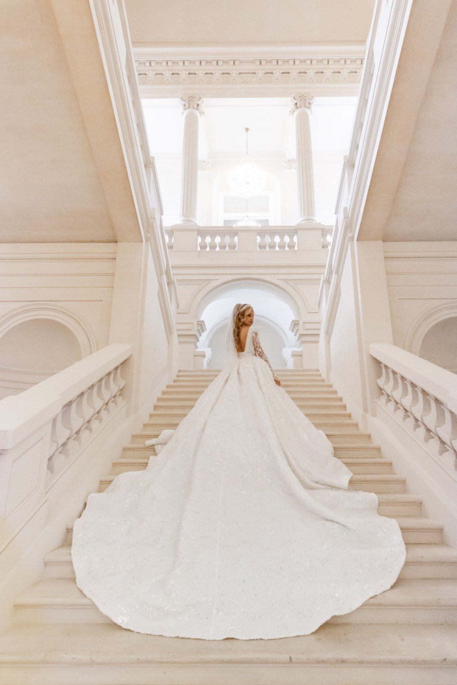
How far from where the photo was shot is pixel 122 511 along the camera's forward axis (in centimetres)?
267

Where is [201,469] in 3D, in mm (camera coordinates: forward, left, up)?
(2733, 163, -768)

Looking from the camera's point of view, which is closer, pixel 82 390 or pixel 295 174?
pixel 82 390

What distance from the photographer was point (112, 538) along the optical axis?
2399 millimetres

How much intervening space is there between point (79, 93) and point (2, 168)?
3.86 feet

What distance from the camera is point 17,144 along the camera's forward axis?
13.0 feet

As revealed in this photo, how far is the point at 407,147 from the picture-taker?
3.69 metres

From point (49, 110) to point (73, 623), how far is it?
372cm

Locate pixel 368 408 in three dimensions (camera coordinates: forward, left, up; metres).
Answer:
(4.07, -1.28, -0.60)

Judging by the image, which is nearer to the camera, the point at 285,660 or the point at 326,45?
the point at 285,660

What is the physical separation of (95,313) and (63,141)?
168 centimetres

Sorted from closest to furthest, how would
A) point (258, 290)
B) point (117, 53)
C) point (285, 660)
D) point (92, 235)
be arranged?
point (285, 660) < point (117, 53) < point (92, 235) < point (258, 290)

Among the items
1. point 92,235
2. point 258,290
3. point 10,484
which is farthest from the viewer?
point 258,290

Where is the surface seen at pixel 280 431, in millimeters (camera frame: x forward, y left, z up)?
(3170, -370, -626)

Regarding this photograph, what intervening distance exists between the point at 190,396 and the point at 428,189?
3.33 metres

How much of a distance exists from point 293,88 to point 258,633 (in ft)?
39.6

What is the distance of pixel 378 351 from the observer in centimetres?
386

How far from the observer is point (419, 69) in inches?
128

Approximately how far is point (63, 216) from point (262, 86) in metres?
8.71

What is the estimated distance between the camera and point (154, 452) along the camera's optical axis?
3806mm

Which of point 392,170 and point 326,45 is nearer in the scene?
point 392,170

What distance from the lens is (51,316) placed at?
4.77 m

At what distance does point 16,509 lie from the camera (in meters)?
2.21
